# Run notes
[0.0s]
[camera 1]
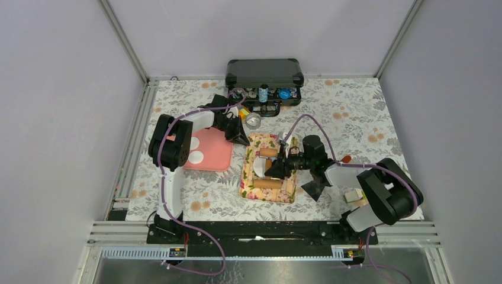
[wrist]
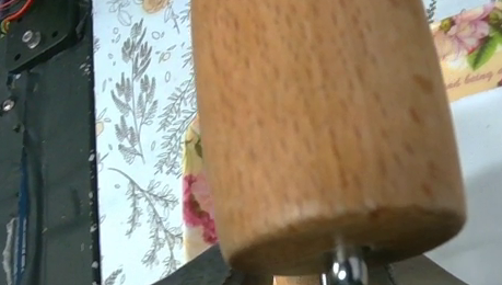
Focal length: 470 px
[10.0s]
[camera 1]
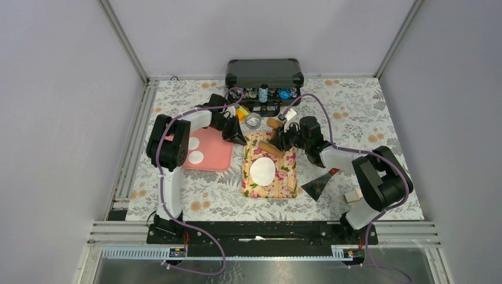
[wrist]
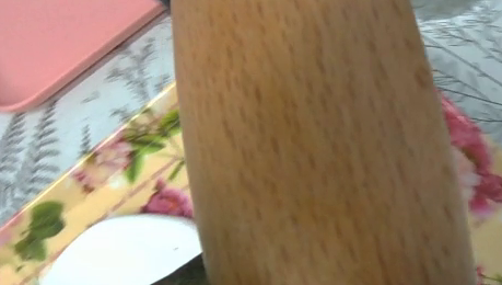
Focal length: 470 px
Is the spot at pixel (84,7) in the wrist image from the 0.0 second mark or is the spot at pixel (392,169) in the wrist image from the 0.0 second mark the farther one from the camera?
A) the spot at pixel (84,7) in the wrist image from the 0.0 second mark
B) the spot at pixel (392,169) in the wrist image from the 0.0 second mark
A
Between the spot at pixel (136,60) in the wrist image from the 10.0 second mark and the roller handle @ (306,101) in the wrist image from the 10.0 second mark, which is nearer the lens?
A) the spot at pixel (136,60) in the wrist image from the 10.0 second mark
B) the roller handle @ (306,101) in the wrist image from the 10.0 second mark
B
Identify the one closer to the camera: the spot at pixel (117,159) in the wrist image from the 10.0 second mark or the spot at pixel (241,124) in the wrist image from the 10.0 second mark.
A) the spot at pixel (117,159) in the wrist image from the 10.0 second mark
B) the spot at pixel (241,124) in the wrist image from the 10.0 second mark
B
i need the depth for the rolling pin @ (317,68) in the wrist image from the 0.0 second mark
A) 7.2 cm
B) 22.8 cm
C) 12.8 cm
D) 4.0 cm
A
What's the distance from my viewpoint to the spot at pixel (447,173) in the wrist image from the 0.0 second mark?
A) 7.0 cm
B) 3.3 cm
A
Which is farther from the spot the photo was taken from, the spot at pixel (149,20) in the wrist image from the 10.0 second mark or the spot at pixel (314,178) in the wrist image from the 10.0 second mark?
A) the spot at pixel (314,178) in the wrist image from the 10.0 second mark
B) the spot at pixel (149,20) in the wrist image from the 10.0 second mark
B
